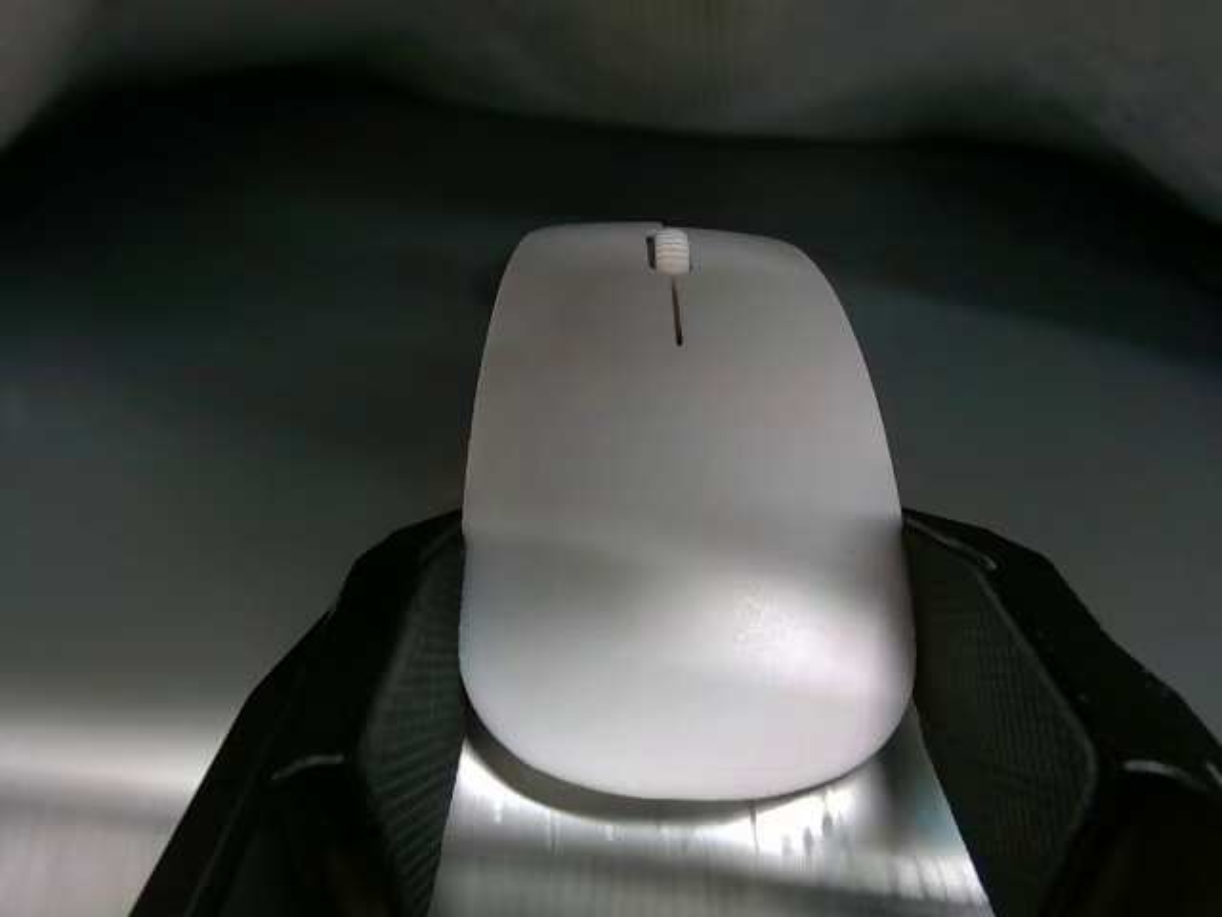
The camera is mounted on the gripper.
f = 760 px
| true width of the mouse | 53 mm. |
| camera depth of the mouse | 82 mm. |
